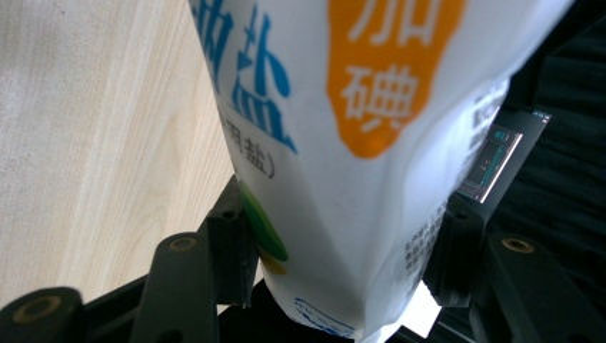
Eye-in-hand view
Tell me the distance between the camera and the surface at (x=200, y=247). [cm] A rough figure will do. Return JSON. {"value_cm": 7}
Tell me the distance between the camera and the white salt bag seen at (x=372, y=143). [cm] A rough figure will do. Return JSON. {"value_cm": 5}
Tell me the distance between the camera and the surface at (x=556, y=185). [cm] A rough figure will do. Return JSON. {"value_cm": 199}
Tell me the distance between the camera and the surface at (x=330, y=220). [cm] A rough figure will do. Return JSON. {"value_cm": 6}
